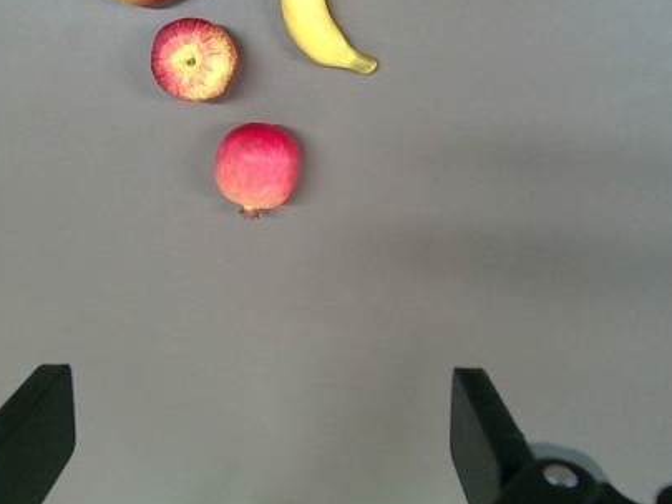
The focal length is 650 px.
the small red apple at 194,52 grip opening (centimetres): 7.2
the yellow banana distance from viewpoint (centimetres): 56.8
